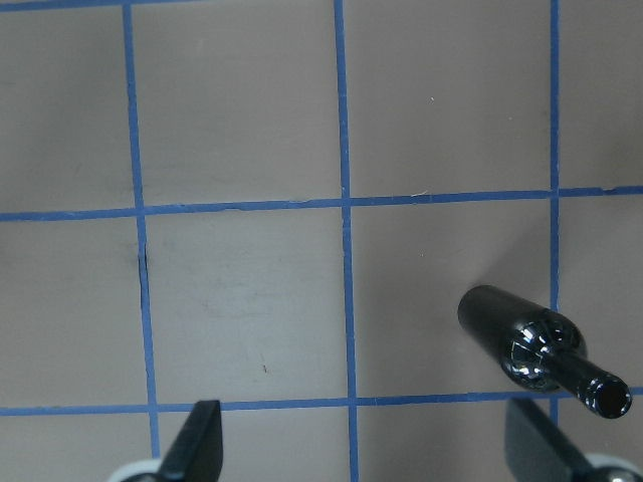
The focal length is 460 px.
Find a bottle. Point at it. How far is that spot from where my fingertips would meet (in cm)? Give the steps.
Where the fingertips would meet: pixel (360, 409), depth ≈ 16.0 cm
Bottle: pixel (537, 345), depth ≈ 37.5 cm
Ahead = object depth − fingertip depth = 37.5 − 16.0 = 21.5 cm
Right of the fingertips ≈ 15.9 cm
Down from the fingertips ≈ 2.7 cm
Distance = √(ahead² + right² + down²) = √(21.5² + 15.9² + 2.7²) = 26.9 cm
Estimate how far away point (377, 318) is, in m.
0.551
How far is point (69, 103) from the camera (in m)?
0.536
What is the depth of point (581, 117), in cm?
53.0
